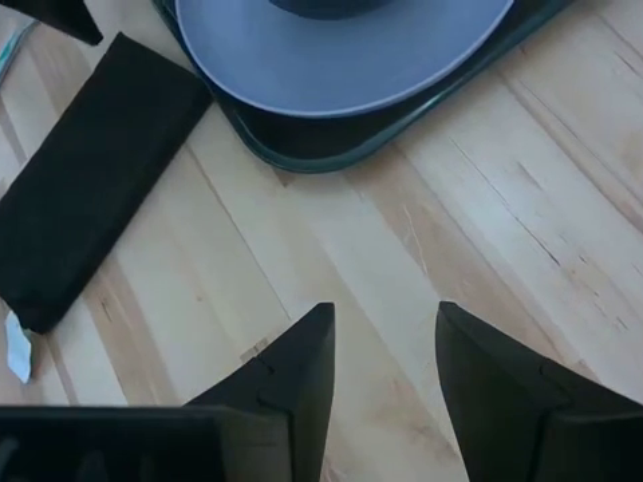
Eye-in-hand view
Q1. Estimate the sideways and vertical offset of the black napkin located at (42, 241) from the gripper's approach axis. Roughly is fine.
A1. Left: 0.25 meters; down: 0.06 meters.

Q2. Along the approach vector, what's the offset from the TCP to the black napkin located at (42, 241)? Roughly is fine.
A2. 0.23 meters.

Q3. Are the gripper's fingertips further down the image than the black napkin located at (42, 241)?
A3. Yes.

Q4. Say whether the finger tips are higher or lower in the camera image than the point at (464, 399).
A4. Higher.

